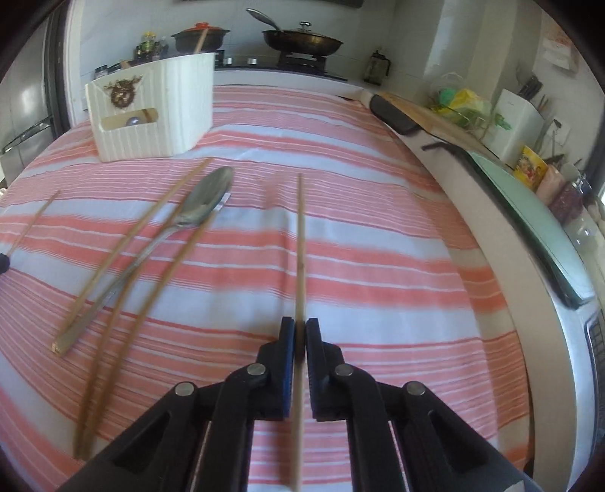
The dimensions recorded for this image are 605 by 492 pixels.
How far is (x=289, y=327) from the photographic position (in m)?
0.105

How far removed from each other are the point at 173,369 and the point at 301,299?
0.277 feet

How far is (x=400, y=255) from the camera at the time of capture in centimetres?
18.0

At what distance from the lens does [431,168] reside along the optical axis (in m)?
0.283

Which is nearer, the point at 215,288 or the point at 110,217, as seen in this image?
the point at 215,288

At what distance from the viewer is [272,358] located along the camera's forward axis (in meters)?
0.084

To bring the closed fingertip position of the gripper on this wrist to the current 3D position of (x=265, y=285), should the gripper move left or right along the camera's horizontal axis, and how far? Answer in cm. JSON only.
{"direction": "left", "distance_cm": 2.2}

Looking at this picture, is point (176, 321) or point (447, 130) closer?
point (176, 321)

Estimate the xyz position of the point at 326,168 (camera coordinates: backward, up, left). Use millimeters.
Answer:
(-247, 104, -32)

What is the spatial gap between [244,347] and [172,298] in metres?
0.056

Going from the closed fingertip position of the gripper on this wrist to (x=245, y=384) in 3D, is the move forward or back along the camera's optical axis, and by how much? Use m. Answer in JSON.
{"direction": "back", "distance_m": 0.063}

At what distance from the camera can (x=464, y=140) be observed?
291 millimetres

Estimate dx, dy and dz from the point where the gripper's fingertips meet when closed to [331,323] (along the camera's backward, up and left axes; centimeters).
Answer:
(-0.6, -0.1, -1.9)

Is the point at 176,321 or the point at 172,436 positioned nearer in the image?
the point at 172,436

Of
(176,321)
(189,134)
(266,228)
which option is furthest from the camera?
(189,134)

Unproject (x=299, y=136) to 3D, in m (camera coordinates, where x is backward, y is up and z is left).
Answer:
(-0.297, 0.178, -0.001)

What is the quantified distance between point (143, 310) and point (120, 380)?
47 millimetres

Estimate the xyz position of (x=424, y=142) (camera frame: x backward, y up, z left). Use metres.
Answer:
(-0.289, 0.185, -0.197)

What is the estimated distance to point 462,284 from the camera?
0.551 ft

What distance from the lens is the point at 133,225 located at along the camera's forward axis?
0.157 meters

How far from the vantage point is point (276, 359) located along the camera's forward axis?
0.269 feet

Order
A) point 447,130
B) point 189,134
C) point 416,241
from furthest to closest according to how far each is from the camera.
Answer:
1. point 447,130
2. point 189,134
3. point 416,241

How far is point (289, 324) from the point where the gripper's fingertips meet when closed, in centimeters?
2.2

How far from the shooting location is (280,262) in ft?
0.510

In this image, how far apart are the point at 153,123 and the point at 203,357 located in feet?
0.818

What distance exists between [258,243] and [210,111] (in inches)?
9.78

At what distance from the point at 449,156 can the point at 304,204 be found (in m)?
0.220
